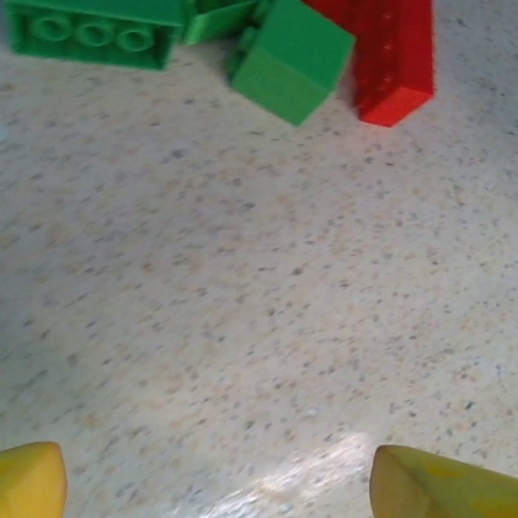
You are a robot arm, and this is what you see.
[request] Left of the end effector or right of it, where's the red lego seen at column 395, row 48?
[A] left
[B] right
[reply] [B] right
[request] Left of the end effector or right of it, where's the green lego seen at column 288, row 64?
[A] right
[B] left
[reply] [A] right
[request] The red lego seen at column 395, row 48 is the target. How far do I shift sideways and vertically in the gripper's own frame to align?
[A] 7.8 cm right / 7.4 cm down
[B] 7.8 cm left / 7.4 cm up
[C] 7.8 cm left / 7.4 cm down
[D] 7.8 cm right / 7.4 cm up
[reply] [D] 7.8 cm right / 7.4 cm up
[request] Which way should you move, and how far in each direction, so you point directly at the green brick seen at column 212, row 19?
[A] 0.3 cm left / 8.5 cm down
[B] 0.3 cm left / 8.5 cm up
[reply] [B] 0.3 cm left / 8.5 cm up
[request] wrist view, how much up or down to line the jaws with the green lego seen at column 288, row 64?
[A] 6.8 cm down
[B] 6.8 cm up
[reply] [B] 6.8 cm up
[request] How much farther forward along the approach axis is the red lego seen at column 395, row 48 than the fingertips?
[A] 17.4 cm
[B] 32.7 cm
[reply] [A] 17.4 cm
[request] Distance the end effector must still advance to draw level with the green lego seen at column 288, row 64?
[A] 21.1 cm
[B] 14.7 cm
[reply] [B] 14.7 cm
